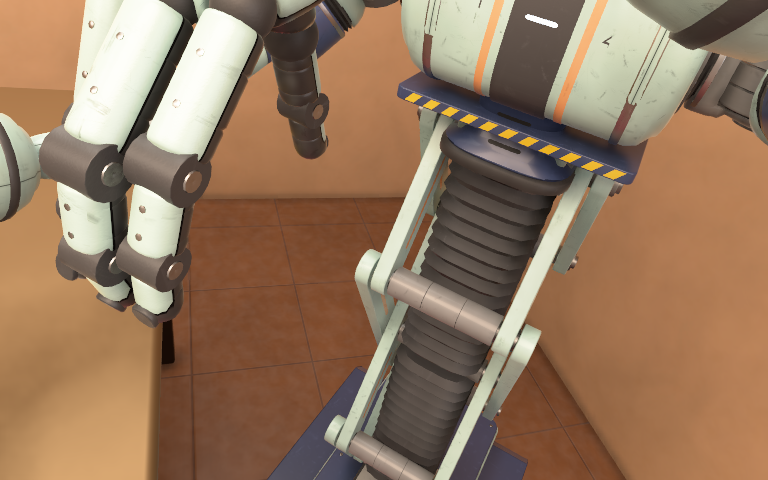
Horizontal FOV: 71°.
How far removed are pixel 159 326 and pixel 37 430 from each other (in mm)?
173

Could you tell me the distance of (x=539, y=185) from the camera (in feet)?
2.04

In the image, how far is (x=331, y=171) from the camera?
2.39 meters

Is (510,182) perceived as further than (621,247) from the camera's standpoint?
No

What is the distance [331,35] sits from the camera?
631mm

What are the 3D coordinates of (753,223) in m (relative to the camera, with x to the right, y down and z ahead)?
(0.810, -0.036, 1.190)

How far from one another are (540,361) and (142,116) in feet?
6.26

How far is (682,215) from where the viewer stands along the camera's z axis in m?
1.36

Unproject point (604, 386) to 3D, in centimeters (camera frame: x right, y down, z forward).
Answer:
(66.9, 44.4, 164.6)

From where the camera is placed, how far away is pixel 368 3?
0.66 m

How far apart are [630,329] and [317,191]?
1.42m

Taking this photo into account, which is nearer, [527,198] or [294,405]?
[527,198]

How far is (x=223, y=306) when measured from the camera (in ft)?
6.01

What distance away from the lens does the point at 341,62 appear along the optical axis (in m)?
2.09

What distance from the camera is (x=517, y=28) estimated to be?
0.53 m

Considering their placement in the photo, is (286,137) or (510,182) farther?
(286,137)

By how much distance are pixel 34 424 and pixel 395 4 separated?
1849mm

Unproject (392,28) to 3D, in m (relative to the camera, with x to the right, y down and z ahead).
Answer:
(0.032, -0.805, 2.065)

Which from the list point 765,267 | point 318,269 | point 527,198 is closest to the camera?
point 527,198

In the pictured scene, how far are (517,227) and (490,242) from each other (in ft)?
0.14

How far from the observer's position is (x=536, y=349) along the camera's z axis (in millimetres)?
1933

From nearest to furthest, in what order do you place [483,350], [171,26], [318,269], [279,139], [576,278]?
[171,26] → [483,350] → [576,278] → [318,269] → [279,139]

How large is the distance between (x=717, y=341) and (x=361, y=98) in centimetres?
151.6
